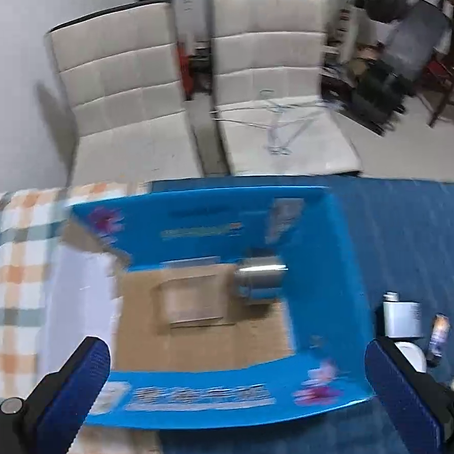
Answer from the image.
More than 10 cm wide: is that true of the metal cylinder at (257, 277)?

Nope

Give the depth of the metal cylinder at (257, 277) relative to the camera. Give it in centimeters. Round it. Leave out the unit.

35

